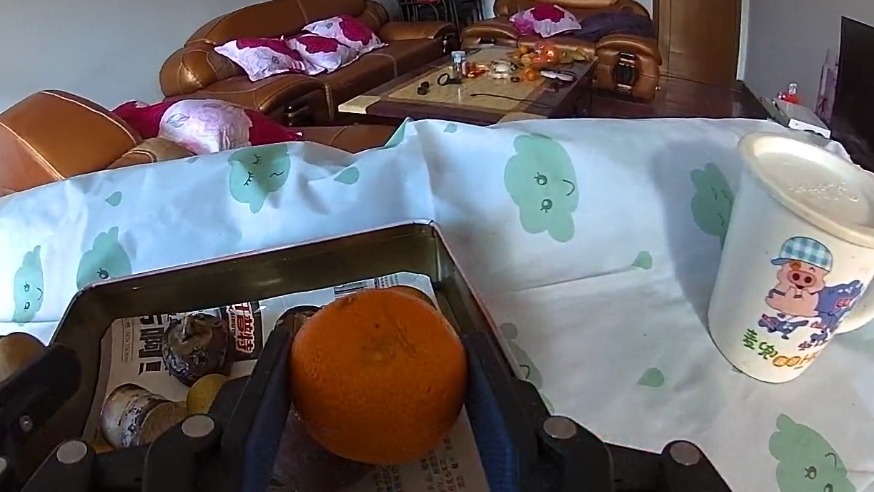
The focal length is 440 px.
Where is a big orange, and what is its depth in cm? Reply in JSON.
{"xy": [379, 370], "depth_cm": 9.2}
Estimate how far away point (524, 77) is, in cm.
173.4
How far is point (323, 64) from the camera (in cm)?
242.9
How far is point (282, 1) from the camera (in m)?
2.772
